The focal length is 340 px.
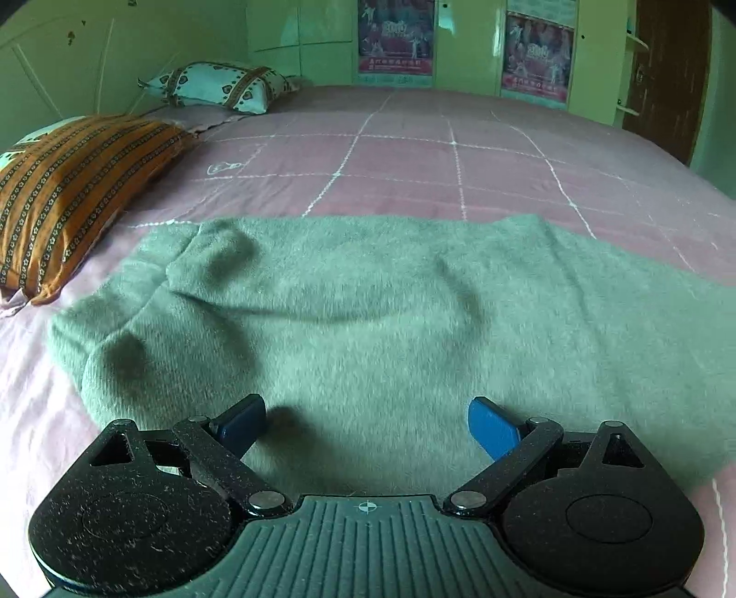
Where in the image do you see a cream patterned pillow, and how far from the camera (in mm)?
[221, 85], 641 mm

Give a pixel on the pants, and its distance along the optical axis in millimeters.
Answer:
(350,322), 194 millimeters

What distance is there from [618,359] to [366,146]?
0.431 m

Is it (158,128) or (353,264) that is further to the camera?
(158,128)

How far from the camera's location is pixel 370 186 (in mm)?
362

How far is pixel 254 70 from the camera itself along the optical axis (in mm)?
697

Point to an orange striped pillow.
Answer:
(78, 193)

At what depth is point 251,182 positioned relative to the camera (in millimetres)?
387

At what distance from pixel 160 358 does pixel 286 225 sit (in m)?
0.152

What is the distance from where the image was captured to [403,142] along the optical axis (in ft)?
1.548

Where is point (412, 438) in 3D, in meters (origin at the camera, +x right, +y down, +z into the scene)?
(0.020, 0.052, 0.143)

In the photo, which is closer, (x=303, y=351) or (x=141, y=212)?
(x=303, y=351)

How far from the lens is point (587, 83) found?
4.079 feet

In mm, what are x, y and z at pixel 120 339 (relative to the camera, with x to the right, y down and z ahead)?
(-119, 10, 135)

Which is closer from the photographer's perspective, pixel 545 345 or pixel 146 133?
pixel 545 345

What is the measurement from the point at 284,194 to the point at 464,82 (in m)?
1.627

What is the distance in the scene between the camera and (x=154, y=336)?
0.149 metres

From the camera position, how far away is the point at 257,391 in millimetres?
158

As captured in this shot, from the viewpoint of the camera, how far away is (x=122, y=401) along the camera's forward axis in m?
0.118

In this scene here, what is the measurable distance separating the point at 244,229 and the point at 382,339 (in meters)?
0.141
